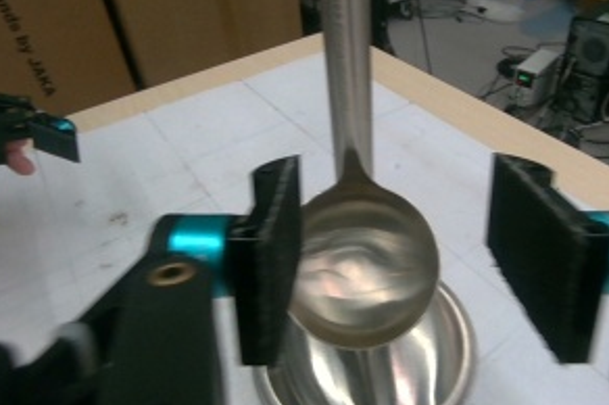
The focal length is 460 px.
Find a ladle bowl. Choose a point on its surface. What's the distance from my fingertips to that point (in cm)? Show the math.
Where the fingertips would meet: pixel (385, 201), depth ≈ 11.2 cm
Ladle bowl: pixel (361, 264), depth ≈ 19.5 cm
Forward = object depth − fingertip depth = 19.5 − 11.2 = 8.3 cm
Right of the fingertips ≈ -0.4 cm
Down from the fingertips ≈ 3.2 cm
Distance = √(forward² + right² + down²) = √(8.3² + (-0.4)² + 3.2²) = 8.9 cm
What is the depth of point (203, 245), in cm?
7.6
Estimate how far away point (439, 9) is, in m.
2.531
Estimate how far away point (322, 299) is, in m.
0.190
